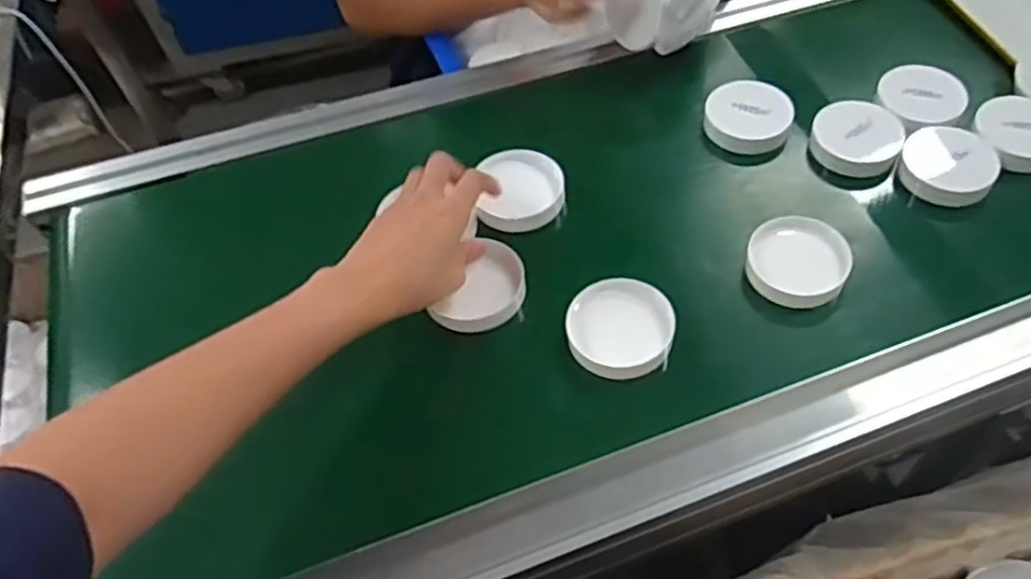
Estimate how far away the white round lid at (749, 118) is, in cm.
67.0
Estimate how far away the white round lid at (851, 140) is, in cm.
64.7
